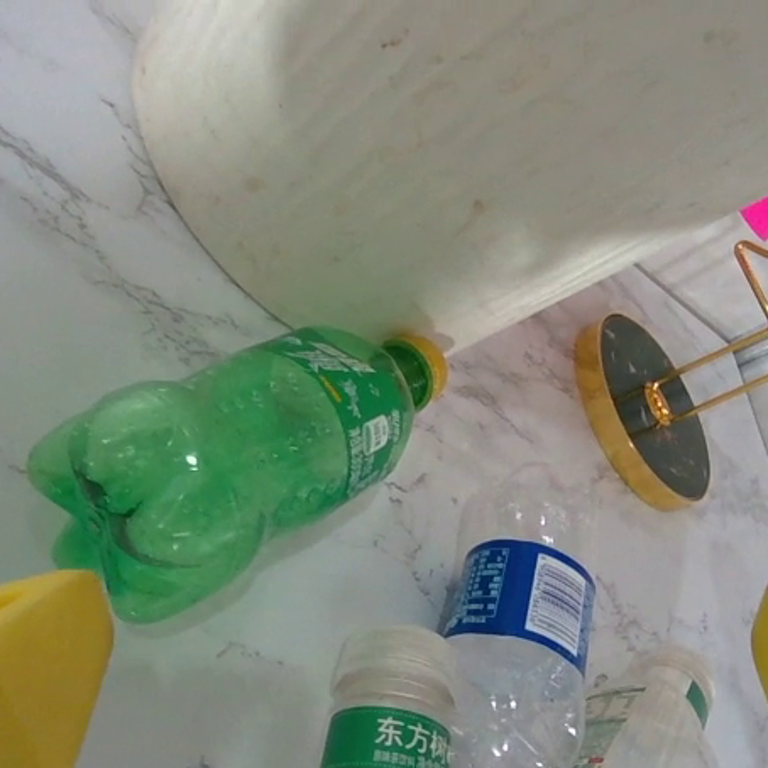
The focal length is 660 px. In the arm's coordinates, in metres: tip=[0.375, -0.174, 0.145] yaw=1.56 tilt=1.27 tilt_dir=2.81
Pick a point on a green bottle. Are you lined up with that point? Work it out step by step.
Green bottle: at (176, 477)
Going straight down, the gripper lands at: (76, 720)
Offset right in the picture ≈ -0.012 m (measured parallel to the ground, though from here the point appears right of the landing spot)
Offset up in the picture ≈ 0.047 m
Picture right, in the arm's axes = (cos(yaw), sin(yaw)) = (cos(1.56), sin(1.56)) = (0.011, 1.000)
Picture up, in the arm's axes = (-sin(yaw), cos(yaw)) = (-1.000, 0.011)
Move = offset right · picture right + offset up · picture up = -0.012 · (0.011, 1.000) + 0.047 · (-1.000, 0.011) = (-0.047, -0.011) m
Target = tip + move = (0.375, -0.174) + (-0.047, -0.011) = (0.328, -0.185) m
Length of the move = √((-0.047)² + (-0.011)²) = 0.048 m
Lined up (within 0.02 m)? 0.048 ≥ 0.02, so no
